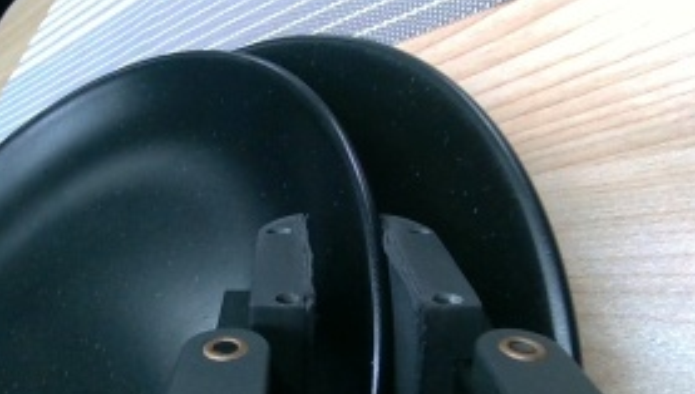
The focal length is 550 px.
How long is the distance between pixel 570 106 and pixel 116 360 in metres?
0.143

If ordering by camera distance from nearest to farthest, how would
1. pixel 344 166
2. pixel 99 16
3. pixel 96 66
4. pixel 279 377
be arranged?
pixel 279 377
pixel 344 166
pixel 96 66
pixel 99 16

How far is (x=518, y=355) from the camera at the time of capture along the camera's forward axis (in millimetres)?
67

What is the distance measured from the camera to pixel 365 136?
4.75 inches

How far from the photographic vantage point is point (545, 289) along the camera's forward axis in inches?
3.17

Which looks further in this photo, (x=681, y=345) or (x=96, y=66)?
(x=96, y=66)

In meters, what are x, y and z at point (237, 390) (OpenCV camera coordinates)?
(-0.012, 0.021, 0.058)

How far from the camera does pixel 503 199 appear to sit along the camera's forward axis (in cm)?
8.9

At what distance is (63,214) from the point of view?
188mm

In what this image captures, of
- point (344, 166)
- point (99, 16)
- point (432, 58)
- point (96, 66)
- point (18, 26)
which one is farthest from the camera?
point (18, 26)

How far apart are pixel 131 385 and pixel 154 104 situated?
8.9 centimetres

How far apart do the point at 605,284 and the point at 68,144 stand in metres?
0.175

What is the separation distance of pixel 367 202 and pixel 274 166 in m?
0.052

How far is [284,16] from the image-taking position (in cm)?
25.2

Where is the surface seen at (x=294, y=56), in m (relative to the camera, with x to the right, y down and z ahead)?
(-0.015, -0.039, 0.153)

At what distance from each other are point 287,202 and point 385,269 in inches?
2.01

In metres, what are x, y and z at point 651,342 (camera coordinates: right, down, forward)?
(0.057, 0.028, 0.107)

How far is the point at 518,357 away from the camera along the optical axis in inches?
2.60

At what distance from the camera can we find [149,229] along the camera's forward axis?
0.171 meters

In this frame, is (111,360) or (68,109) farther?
(68,109)

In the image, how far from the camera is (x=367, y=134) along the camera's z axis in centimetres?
12.0

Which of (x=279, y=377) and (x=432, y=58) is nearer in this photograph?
(x=279, y=377)
